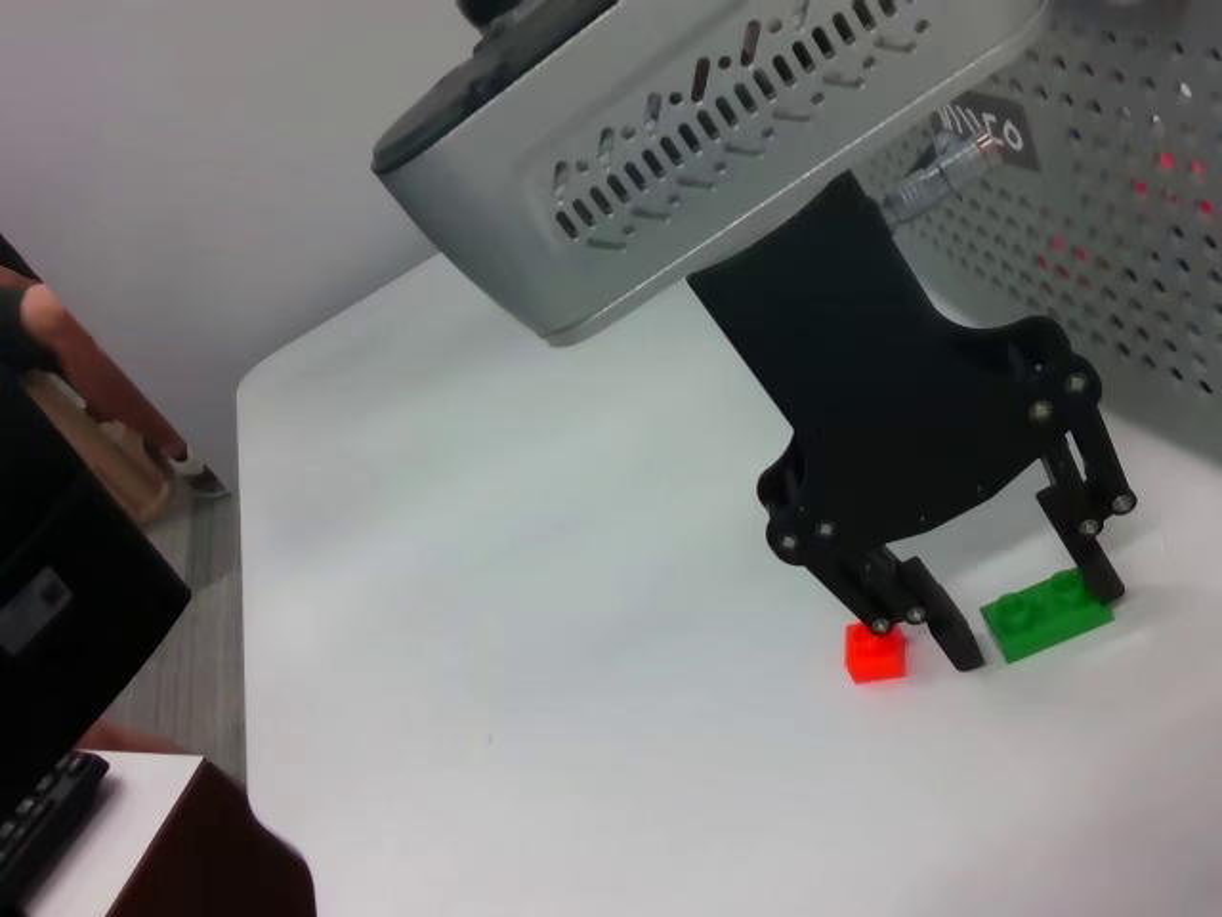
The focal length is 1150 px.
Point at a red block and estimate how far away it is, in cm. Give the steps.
Pixel: (879, 650)
Opposite edges: (844, 653), (905, 653)
Apparent span = 905 - 844 = 61 px
Real span ≈ 1.7 cm
Depth = focal length × real span / apparent span = 1150 × 1.7 / 61 = 32.0 cm
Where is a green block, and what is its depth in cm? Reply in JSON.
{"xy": [1043, 612], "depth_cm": 32.3}
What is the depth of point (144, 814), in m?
0.792
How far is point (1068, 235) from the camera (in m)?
0.331
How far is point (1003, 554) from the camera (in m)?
0.354
